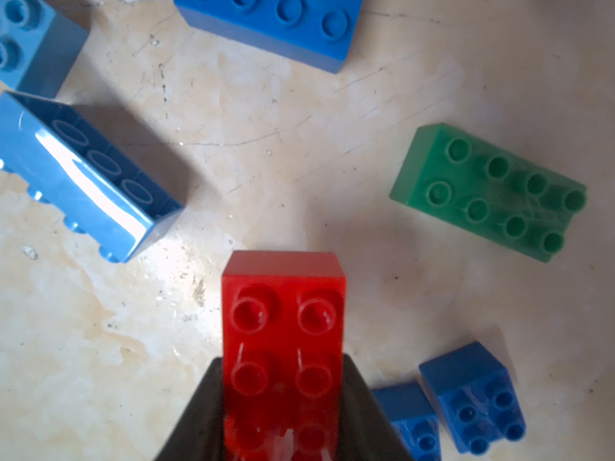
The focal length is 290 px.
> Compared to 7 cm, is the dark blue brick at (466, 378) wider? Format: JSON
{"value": false}
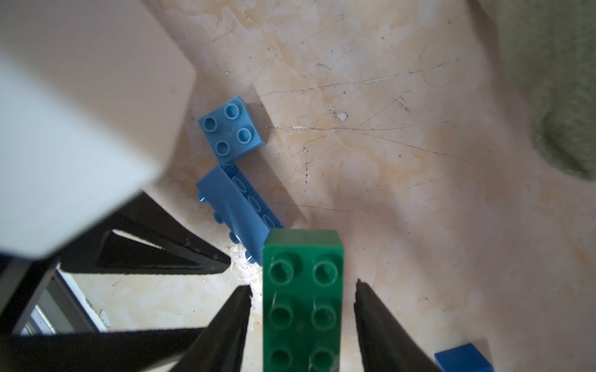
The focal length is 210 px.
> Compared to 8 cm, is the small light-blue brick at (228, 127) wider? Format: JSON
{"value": false}
